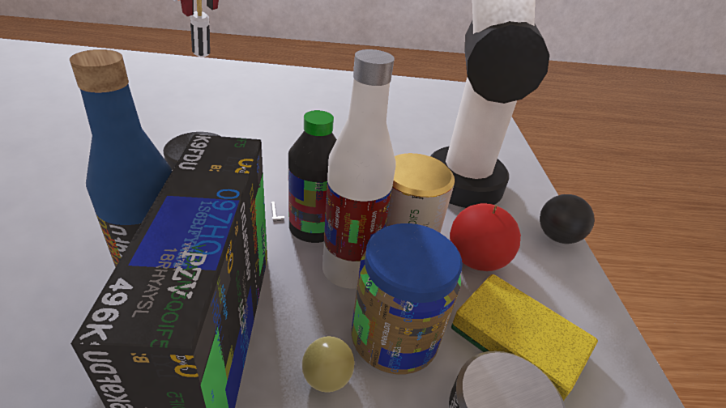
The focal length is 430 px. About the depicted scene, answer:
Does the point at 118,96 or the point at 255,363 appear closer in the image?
the point at 118,96

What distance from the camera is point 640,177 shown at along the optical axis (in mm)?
2120

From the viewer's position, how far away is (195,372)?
0.23 meters

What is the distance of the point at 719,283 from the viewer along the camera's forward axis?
158.0cm

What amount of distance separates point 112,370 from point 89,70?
178 millimetres

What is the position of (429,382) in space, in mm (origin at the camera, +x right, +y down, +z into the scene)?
(58, 154, 374)

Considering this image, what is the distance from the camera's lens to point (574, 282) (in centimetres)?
48.6

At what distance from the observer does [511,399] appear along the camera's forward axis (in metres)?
0.33

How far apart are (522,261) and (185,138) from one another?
39.6 cm

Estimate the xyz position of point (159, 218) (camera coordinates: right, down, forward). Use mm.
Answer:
(-134, 10, 285)

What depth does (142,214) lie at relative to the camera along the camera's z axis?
0.32 metres

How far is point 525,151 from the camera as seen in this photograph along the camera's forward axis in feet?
2.33

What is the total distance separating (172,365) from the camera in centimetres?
22.4

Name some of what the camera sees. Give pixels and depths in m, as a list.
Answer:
- screwdriver (200,31): 0.533 m
- sponge (524,332): 0.393 m
- jar (404,297): 0.315 m
- bottle (359,171): 0.360 m

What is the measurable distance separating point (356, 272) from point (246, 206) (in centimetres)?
14.7

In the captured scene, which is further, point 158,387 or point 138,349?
point 158,387

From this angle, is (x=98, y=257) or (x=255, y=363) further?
(x=98, y=257)

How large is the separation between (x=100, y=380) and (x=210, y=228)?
102 millimetres
